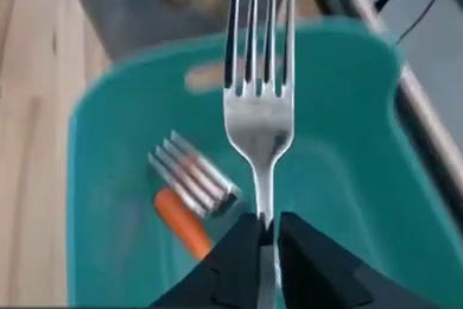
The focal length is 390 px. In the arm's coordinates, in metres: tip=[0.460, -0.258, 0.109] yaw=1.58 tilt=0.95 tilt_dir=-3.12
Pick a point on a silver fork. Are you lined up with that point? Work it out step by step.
Silver fork: pixel (260, 123)
Going straight down, the gripper lands at: (259, 307)
Offset right in the picture ≈ -0.003 m
Offset up in the picture ≈ 0.028 m
Picture right, in the arm's axes = (cos(yaw), sin(yaw)) = (cos(1.58), sin(1.58)) = (-0.009, 1.000)
Picture up, in the arm's axes = (-sin(yaw), cos(yaw)) = (-1.000, -0.009)
Move = offset right × picture right + offset up × picture up = -0.003 × (-0.009, 1.000) + 0.028 × (-1.000, -0.009) = (-0.028, -0.003) m
Target = tip + move = (0.460, -0.258) + (-0.028, -0.003) = (0.432, -0.261) m
Length of the move = √((-0.028)² + (-0.003)²) = 0.028 m
Lined up (within 0.02 m)? 0.028 ≥ 0.02, so no
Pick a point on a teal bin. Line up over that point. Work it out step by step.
Teal bin: pixel (357, 183)
Going straight down, the gripper lands at: (259, 307)
Offset right in the picture ≈ 0.057 m
Offset up in the picture ≈ 0.062 m
Picture right, in the arm's axes = (cos(yaw), sin(yaw)) = (cos(1.58), sin(1.58)) = (-0.009, 1.000)
Picture up, in the arm's axes = (-sin(yaw), cos(yaw)) = (-1.000, -0.009)
Move = offset right × picture right + offset up × picture up = 0.057 × (-0.009, 1.000) + 0.062 × (-1.000, -0.009) = (-0.063, 0.056) m
Target = tip + move = (0.460, -0.258) + (-0.063, 0.056) = (0.397, -0.202) m
Length of the move = √((-0.063)² + 0.056²) = 0.084 m
Lined up before moving (within 0.02 m)? 0.084 ≥ 0.02, so no
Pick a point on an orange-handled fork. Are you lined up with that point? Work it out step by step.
Orange-handled fork: pixel (185, 202)
Going straight down, the gripper lands at: (259, 307)
Offset right in the picture ≈ -0.040 m
Offset up in the picture ≈ 0.053 m
Picture right, in the arm's axes = (cos(yaw), sin(yaw)) = (cos(1.58), sin(1.58)) = (-0.009, 1.000)
Picture up, in the arm's axes = (-sin(yaw), cos(yaw)) = (-1.000, -0.009)
Move = offset right × picture right + offset up × picture up = -0.040 × (-0.009, 1.000) + 0.053 × (-1.000, -0.009) = (-0.053, -0.040) m
Target = tip + move = (0.460, -0.258) + (-0.053, -0.040) = (0.407, -0.298) m
Length of the move = √((-0.053)² + (-0.040)²) = 0.066 m
Lined up (within 0.02 m)? 0.066 ≥ 0.02, so no
